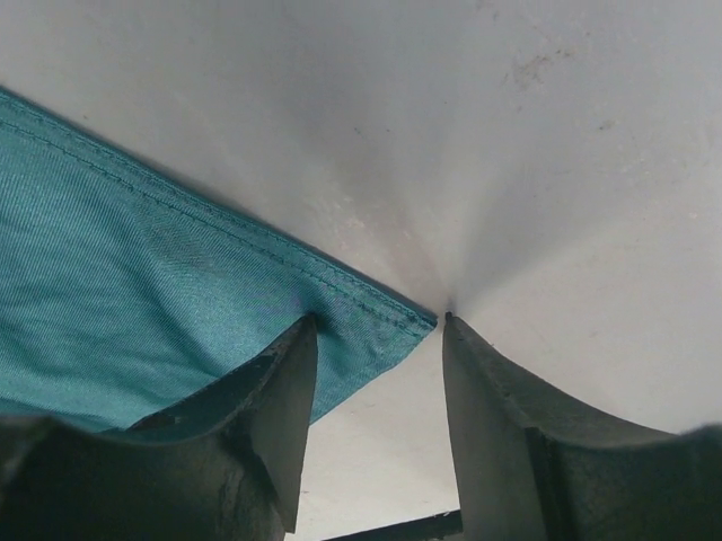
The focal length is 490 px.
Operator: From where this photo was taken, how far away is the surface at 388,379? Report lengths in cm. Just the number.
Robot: 17.1
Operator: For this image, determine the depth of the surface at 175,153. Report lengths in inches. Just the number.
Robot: 4.3
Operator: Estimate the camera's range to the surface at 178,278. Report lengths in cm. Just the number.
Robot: 13.8
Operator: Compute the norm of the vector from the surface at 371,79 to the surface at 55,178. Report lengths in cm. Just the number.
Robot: 7.7
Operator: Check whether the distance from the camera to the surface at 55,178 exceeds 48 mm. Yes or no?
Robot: Yes.
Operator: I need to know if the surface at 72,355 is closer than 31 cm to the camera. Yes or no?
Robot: Yes.
